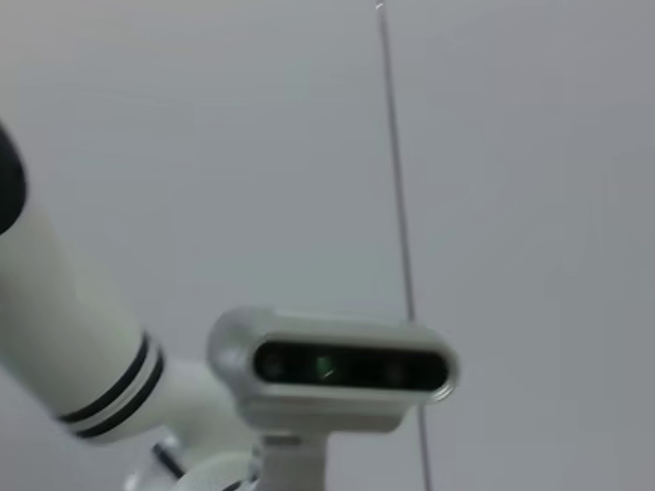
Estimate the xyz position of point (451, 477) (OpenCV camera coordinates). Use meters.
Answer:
(0.094, 0.176, 0.835)

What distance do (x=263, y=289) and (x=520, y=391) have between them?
0.692 feet

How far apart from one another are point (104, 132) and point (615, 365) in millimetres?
425

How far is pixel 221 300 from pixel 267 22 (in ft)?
0.695

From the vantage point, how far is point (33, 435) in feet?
2.627

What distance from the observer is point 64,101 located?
2.702ft

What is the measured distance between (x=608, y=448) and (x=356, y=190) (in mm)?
275

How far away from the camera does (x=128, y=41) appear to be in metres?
0.829

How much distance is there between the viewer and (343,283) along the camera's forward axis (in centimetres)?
83.4

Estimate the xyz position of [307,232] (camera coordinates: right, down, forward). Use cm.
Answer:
(-1.5, -1.0, 83.3)

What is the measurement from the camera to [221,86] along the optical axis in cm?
83.3

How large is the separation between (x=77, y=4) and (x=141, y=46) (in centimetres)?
5.5

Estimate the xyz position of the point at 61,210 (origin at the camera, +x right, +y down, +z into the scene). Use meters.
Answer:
(-0.198, -0.026, 0.822)

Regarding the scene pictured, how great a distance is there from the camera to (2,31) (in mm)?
822

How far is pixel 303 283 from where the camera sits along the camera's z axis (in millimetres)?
831

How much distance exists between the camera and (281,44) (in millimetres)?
838

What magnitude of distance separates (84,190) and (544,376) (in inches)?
14.74

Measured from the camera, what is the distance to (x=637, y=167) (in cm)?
85.5
